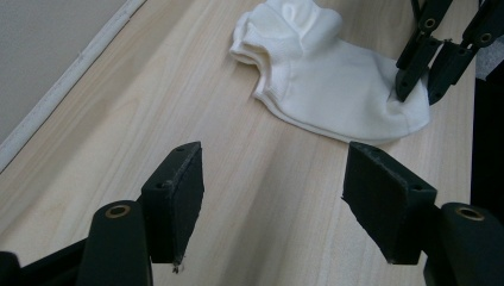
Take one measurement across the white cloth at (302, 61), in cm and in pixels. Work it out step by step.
Physical span ~ 15.1 cm
Edge pixels: (242, 17), (404, 135)
Span in pixels = sqrt((404 - 242)**2 + (135 - 17)**2) = 200 px
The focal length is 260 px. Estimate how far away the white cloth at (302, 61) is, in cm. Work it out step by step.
Distance from the camera = focal length * physical span / span in pixels = 260 * 15.1 / 200 = 19.6 cm
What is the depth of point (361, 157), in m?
0.09
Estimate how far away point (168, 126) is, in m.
0.18
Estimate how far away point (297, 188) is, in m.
0.17
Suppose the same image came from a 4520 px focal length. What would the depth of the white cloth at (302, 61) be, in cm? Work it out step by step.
Distance from the camera = focal length * physical span / span in pixels = 4520 * 15.1 / 200 = 341.3 cm
